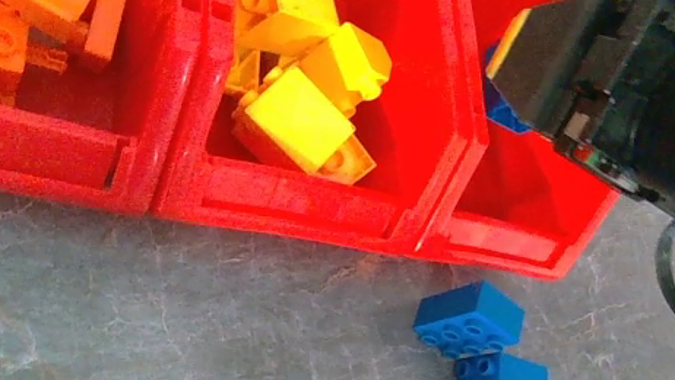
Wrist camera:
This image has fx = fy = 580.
- Which is safer from a crop that removes the bottom part of the photo, the blue brick near (471, 319) or the yellow brick near (287, 9)?
- The yellow brick.
- If the yellow brick near (287, 9) were packed so it is in the same image column as the blue brick near (471, 319), would that mean pushing it left?
- No.
- If you packed items into a bag while scanning the picture left to right, would the yellow brick near (287, 9) go in after the blue brick near (471, 319)?
- No.
